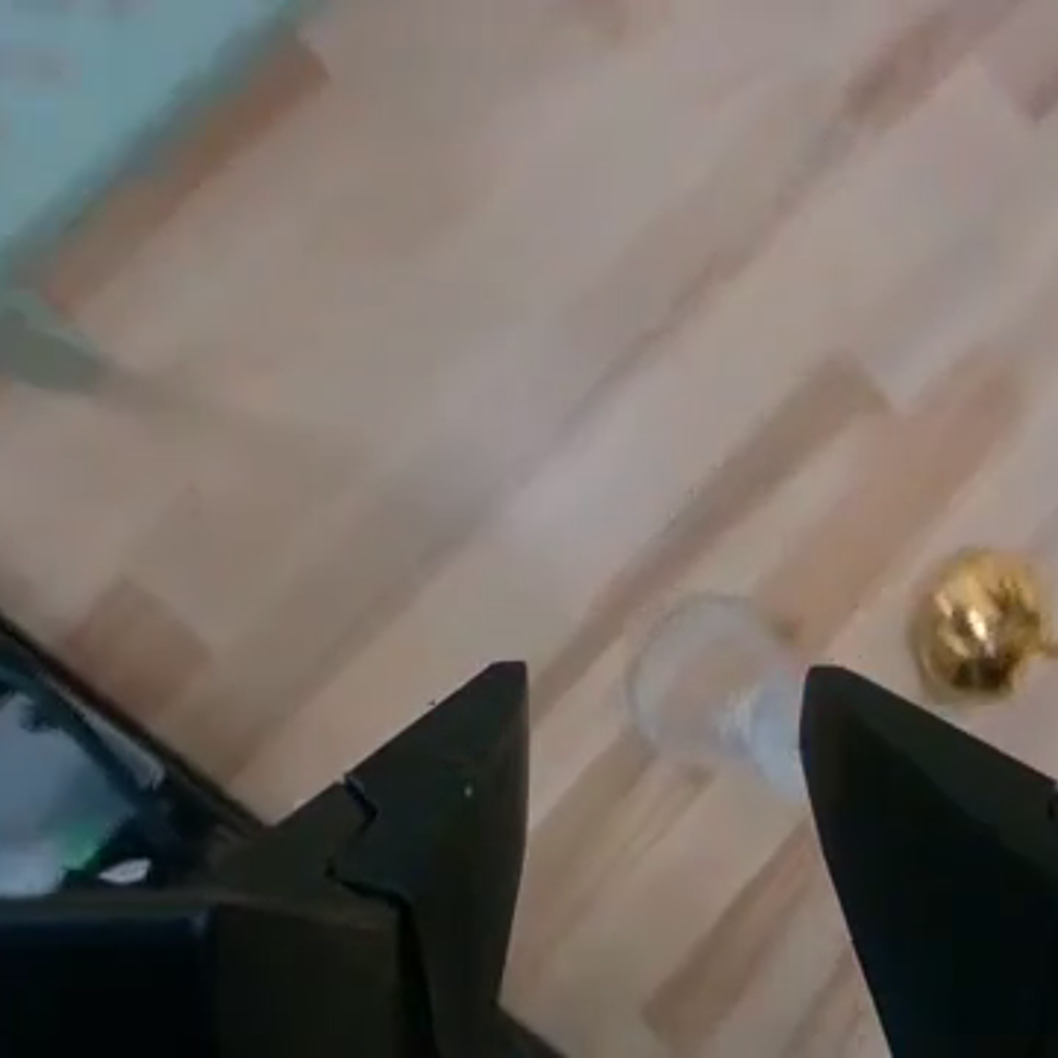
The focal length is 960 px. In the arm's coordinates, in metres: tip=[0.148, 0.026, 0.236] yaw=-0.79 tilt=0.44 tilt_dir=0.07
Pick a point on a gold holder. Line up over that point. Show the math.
Gold holder: at (985, 624)
Going straight down, the gripper lands at: (415, 581)
Offset right in the picture: about 0.233 m
Offset up in the picture: about -0.022 m
Picture right, in the arm's axes = (cos(yaw), sin(yaw)) = (cos(-0.79), sin(-0.79)) = (0.704, -0.710)
Picture up, in the arm's axes = (-sin(yaw), cos(yaw)) = (0.710, 0.704)
Move = offset right * picture right + offset up * picture up = 0.233 * (0.704, -0.710) + (-0.022) * (0.710, 0.704) = (0.148, -0.181) m
Goal = tip + move = (0.148, 0.026) + (0.148, -0.181) = (0.296, -0.155) m
Length of the move = sqrt(0.148^2 + (-0.181)^2) = 0.234 m
Lined up to begin with (within 0.02 m)? 0.234 >= 0.02, so no
